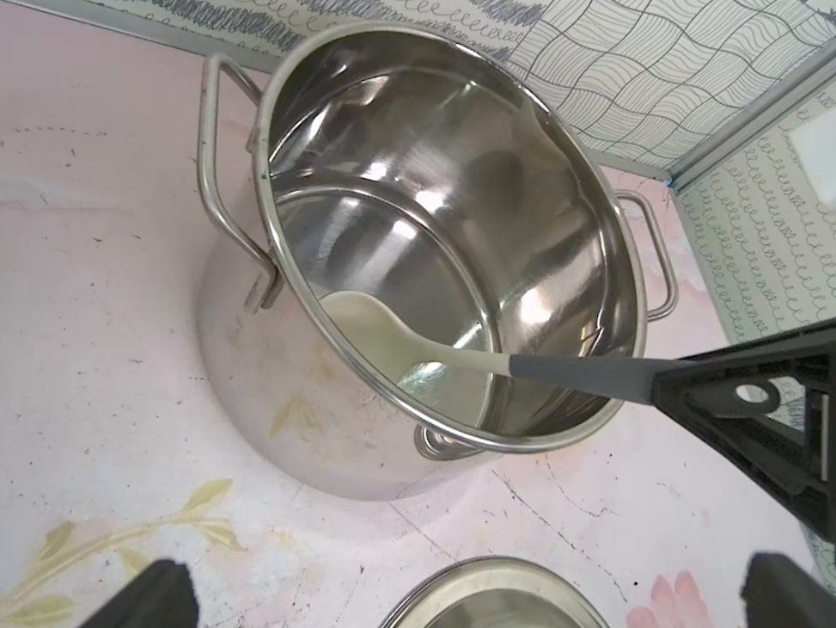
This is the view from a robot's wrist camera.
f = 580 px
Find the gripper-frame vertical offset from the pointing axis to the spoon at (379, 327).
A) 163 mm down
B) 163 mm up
A) 163 mm down
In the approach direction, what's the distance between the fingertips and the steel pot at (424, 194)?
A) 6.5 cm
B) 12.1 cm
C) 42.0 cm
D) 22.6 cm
C) 42.0 cm
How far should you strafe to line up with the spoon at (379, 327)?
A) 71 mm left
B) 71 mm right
A) 71 mm left
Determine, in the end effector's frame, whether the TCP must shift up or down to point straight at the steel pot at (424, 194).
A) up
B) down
B) down
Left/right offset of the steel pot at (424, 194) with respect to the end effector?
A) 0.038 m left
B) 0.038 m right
A) 0.038 m left
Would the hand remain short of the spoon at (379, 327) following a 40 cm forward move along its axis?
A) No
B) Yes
A) No
